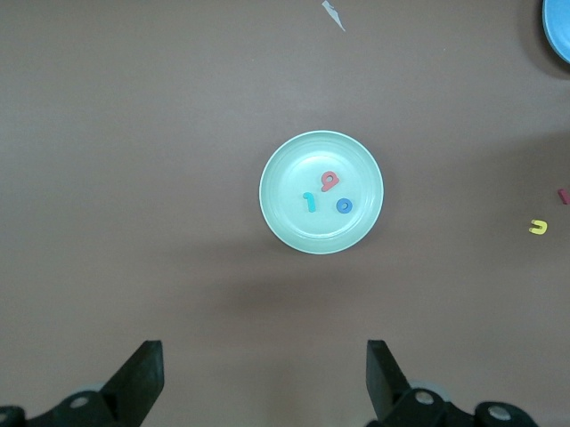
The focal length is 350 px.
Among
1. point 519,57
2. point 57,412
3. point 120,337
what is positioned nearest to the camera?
point 57,412

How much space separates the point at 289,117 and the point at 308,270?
25.7cm

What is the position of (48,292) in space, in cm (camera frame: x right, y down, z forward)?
(-41.6, 13.0, 59.4)

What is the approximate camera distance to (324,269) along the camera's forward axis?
59.4 cm

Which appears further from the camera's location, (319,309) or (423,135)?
(319,309)

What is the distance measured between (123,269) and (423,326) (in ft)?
1.75

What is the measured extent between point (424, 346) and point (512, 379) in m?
0.18

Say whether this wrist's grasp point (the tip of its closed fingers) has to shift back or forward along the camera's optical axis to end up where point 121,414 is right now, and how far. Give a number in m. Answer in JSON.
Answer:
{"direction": "back", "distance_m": 0.050}

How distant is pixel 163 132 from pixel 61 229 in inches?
9.51

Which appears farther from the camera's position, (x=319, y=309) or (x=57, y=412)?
(x=319, y=309)

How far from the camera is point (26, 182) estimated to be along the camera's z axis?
1.850 feet

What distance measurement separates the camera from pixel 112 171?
0.56 m

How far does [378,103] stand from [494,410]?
1.713 feet

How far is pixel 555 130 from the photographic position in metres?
0.56

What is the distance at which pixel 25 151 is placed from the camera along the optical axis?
0.56 metres

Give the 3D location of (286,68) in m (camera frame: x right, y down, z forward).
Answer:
(-0.002, -0.236, 0.542)

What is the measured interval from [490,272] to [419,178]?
0.21m

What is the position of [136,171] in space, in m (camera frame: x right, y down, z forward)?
(-0.248, -0.076, 0.564)

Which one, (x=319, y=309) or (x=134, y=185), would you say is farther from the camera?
(x=319, y=309)

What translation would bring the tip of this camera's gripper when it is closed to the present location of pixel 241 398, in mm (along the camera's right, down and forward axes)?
(-74, 270, 466)

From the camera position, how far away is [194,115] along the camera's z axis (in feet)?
1.81

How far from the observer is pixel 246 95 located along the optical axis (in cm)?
54.8

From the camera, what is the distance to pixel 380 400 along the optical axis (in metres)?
0.13

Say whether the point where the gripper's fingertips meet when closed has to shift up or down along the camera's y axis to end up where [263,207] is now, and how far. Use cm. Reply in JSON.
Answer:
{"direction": "up", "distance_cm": 7.8}

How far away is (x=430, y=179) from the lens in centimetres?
57.3

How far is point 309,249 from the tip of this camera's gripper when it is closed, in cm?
40.6

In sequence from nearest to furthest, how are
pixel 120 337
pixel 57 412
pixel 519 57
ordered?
pixel 57 412
pixel 519 57
pixel 120 337
